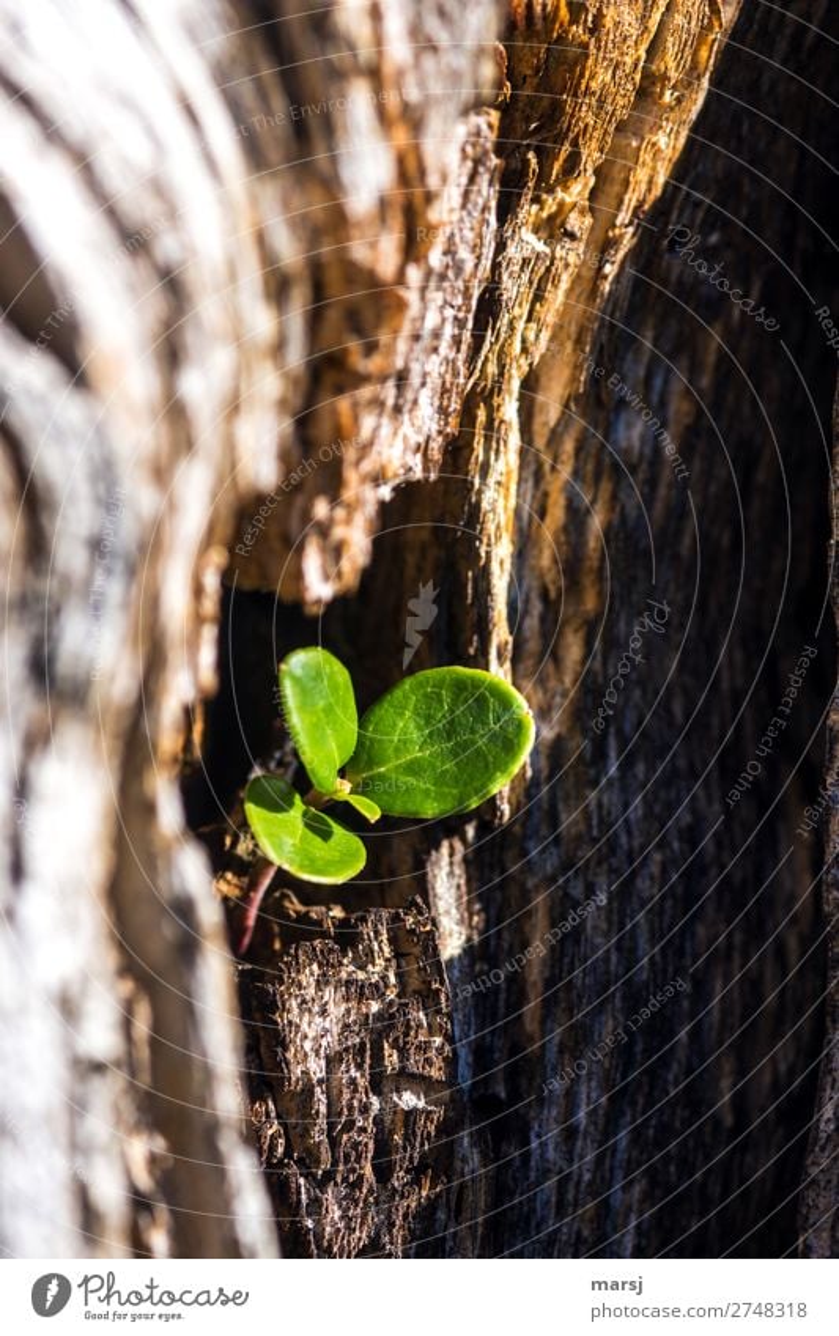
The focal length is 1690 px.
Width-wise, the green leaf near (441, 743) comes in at 17 mm.
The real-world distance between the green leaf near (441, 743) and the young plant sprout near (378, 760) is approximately 8 mm.
